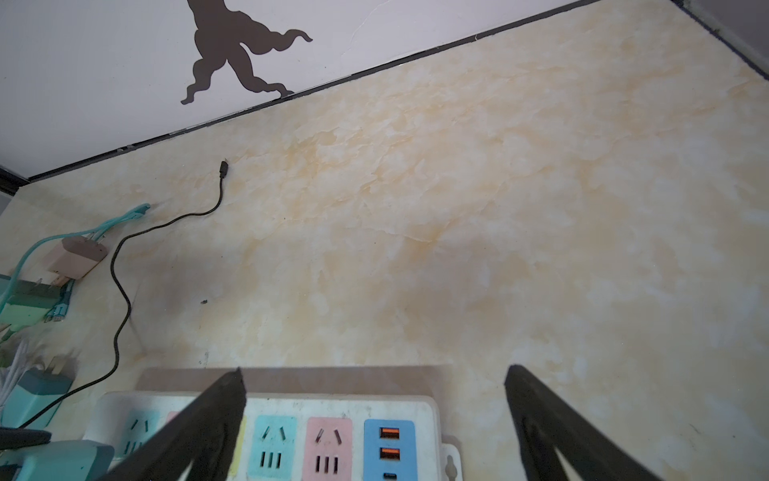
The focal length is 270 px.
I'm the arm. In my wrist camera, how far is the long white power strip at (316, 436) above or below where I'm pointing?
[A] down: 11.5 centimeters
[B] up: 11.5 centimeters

[A]

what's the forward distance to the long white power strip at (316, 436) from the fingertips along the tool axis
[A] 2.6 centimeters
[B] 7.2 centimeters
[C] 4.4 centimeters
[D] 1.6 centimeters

[C]

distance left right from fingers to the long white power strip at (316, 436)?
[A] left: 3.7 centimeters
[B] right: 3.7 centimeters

[A]

